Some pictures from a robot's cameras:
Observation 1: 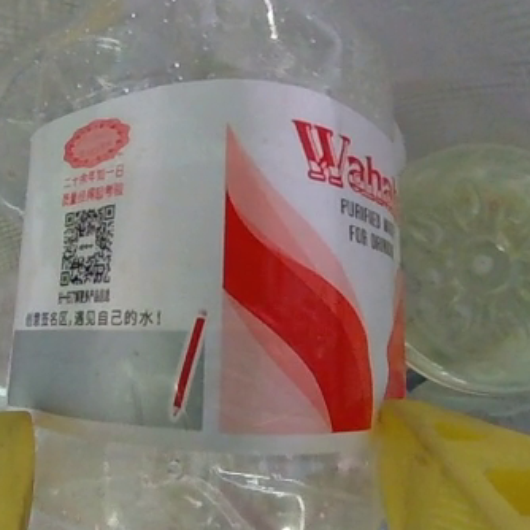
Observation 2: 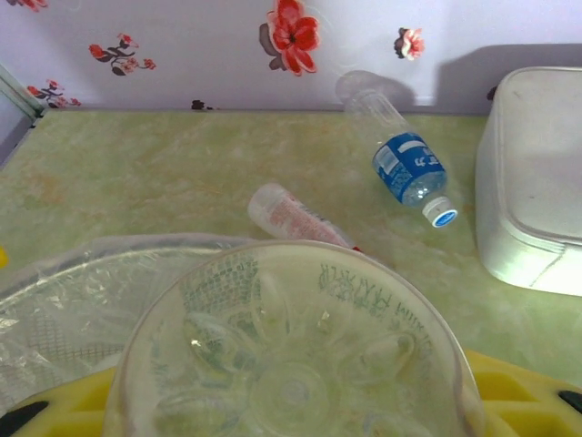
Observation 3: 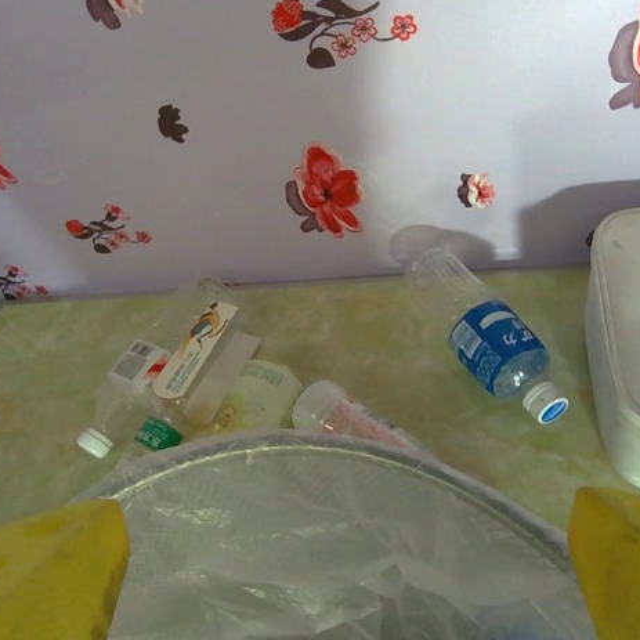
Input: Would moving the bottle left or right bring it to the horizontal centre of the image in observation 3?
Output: left
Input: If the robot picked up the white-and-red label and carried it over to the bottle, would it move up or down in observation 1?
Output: up
